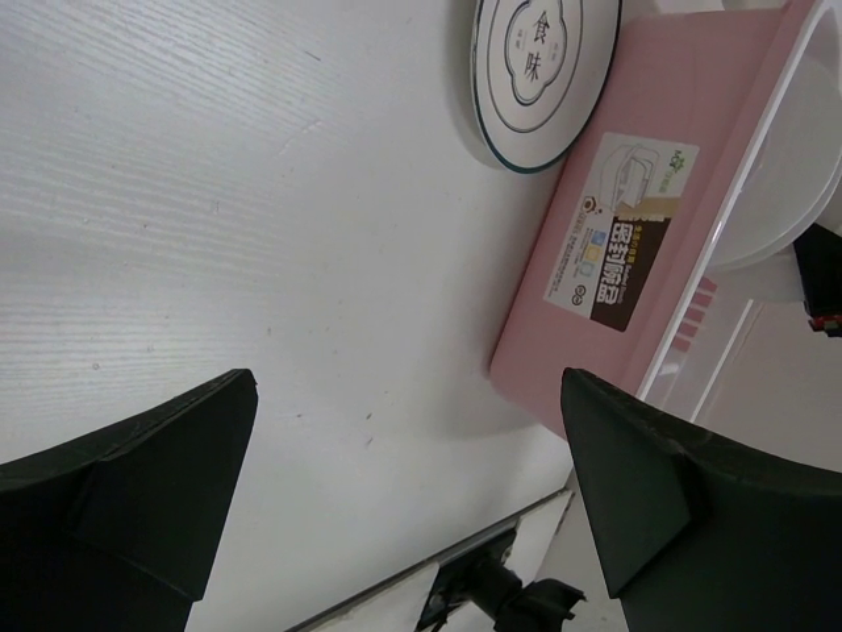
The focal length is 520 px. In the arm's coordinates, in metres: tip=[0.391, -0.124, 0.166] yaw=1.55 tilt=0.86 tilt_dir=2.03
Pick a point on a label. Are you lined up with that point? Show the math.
Label: pixel (624, 237)
Spot straight below the gripper: (182, 247)
Error right in the picture ≈ 0.306 m
Error up in the picture ≈ -0.060 m
Picture right, in the arm's axes = (cos(yaw), sin(yaw)) = (cos(1.55), sin(1.55)) = (0.021, 1.000)
Picture up, in the arm's axes = (-sin(yaw), cos(yaw)) = (-1.000, 0.021)
Move = error right × picture right + error up × picture up = 0.306 × (0.021, 1.000) + (-0.060) × (-1.000, 0.021) = (0.066, 0.305) m
Goal = tip + move = (0.391, -0.124) + (0.066, 0.305) = (0.457, 0.181) m
Distance to move = √(0.066² + 0.305²) = 0.312 m
Lined up (within 0.02 m)? 0.312 ≥ 0.02, so no
